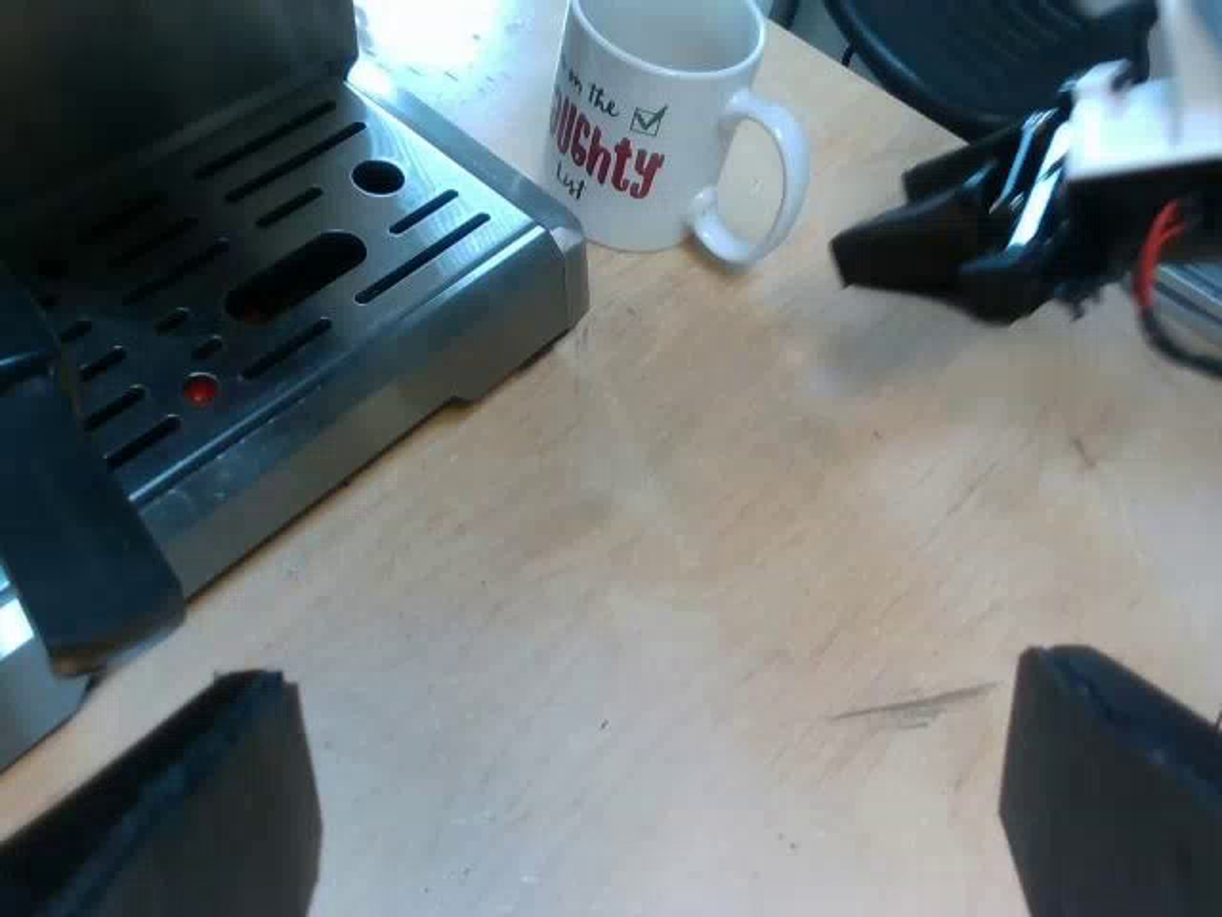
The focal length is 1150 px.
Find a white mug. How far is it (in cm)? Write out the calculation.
Pixel: (650, 125)
Edges: (550, 133), (802, 133)
Size in pixels = 802 - 550 = 252 px
Real size ~ 10.7 cm
Depth = focal length * real size / size in pixels = 1150 * 10.7 / 252 = 48.8 cm
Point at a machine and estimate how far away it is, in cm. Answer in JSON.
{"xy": [67, 535], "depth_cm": 17.0}
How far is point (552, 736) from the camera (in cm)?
37.7
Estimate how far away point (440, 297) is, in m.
0.399
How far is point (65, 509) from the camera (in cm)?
17.3
